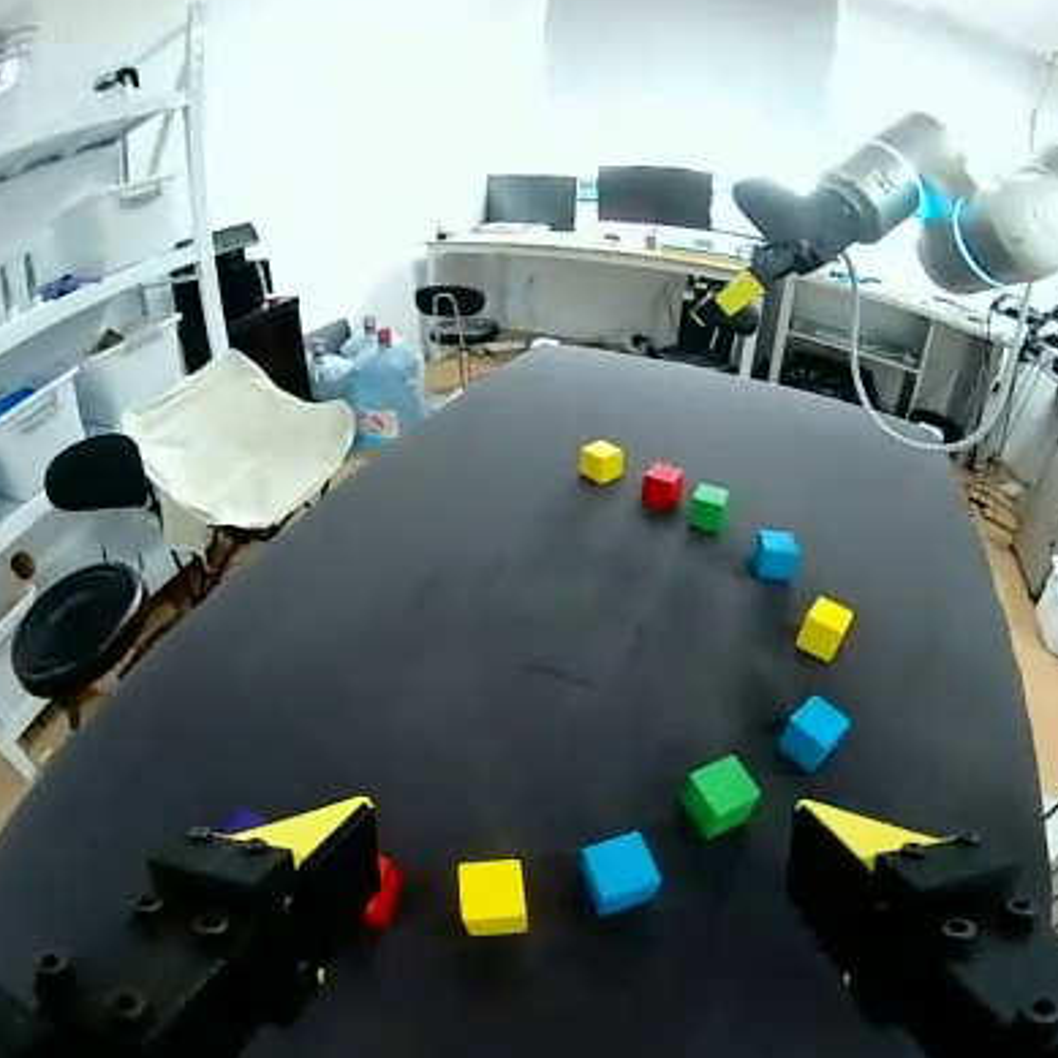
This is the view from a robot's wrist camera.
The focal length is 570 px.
The yellow cube seen at (490, 888) doesn't move. Which way, right or left, does the green cube seen at (722, 792) need to travel in the image to reach it?
left
With an aperture of 0.02 m, is the gripper too narrow for the green cube seen at (722, 792)? True or false?
true
From the green cube seen at (722, 792) to the small blue cube seen at (618, 866): what is the 3D move in camera-relative left/right, up/down and forward/back?
left 0.057 m, down 0.026 m, back 0.031 m
